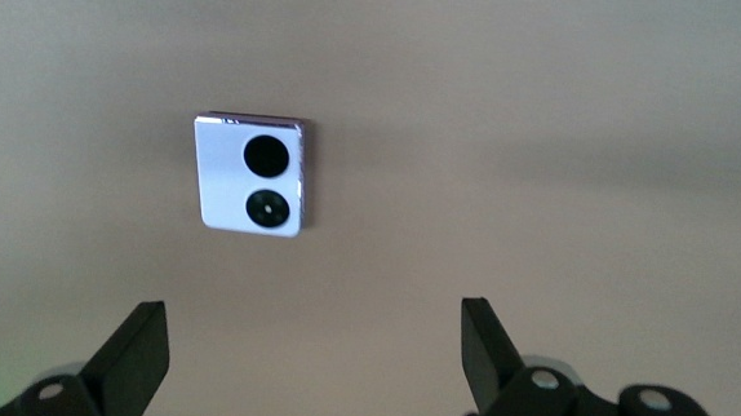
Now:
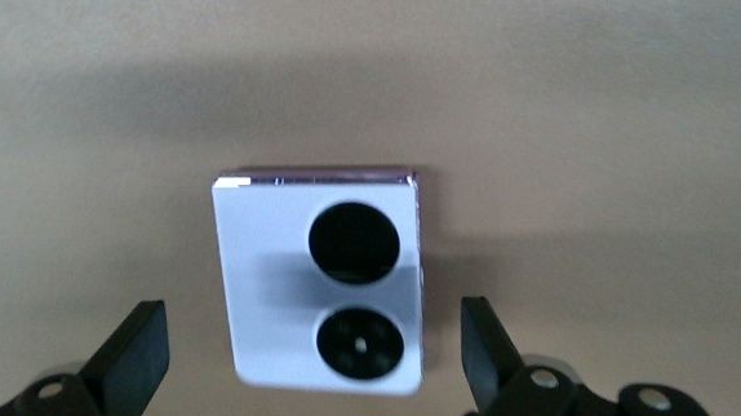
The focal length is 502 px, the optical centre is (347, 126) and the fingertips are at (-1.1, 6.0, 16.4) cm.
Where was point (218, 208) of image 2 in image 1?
[198, 133]
